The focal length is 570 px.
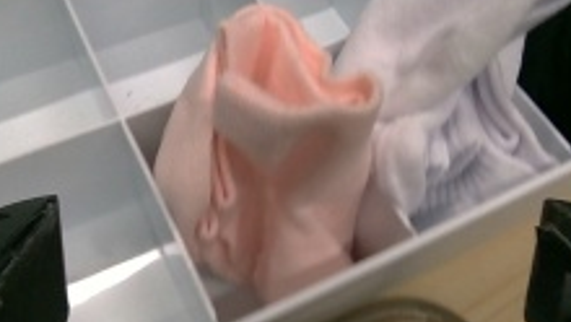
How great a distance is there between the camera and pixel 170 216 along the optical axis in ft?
0.518

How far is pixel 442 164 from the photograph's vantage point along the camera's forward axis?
166 millimetres

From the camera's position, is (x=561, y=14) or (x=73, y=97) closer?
(x=561, y=14)

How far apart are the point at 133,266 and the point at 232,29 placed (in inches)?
3.82

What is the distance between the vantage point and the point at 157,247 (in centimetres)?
20.8

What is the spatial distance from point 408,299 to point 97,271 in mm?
115

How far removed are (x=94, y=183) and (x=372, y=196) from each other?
9.3 cm

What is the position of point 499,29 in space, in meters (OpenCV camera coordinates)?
(0.055, -0.034, 0.152)

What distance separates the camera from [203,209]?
0.163m

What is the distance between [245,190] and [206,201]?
12 millimetres

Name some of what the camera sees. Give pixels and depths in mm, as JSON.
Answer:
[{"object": "pink sock", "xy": [268, 164], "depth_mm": 148}, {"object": "white sock", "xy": [460, 81], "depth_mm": 161}]

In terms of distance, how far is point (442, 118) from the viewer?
0.168 m

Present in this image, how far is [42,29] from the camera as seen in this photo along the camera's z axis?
227 millimetres

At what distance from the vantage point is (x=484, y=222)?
0.156 m

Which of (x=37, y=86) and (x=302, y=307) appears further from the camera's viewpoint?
(x=37, y=86)

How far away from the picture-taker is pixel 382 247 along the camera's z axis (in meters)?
0.171

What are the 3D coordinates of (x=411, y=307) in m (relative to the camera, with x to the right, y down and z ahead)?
(0.046, 0.054, 0.207)

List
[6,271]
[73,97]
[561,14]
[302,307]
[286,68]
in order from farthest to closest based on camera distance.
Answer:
[73,97] > [561,14] > [286,68] > [302,307] > [6,271]
